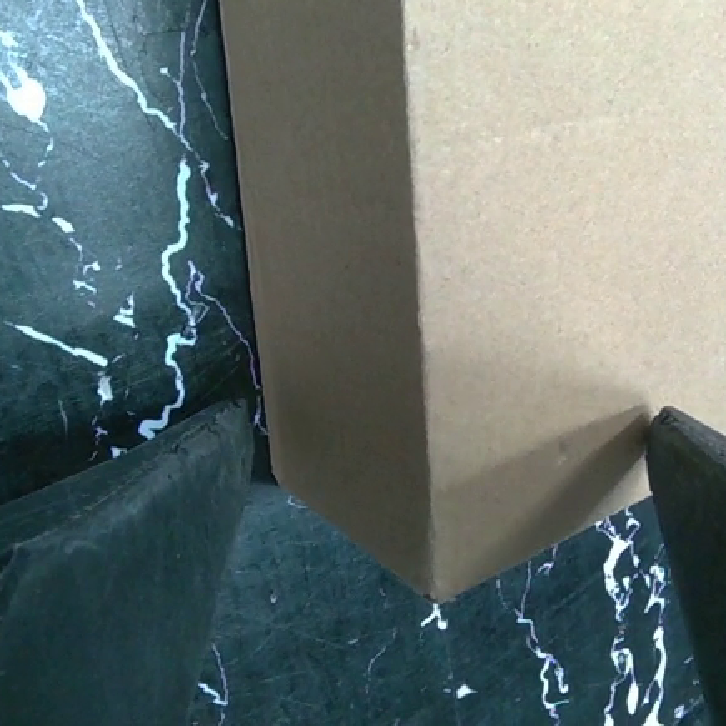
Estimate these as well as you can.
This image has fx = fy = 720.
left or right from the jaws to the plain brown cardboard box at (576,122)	right
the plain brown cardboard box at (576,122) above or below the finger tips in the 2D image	above
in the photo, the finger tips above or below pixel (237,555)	above
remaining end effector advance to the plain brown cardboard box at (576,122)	2.5 centimetres
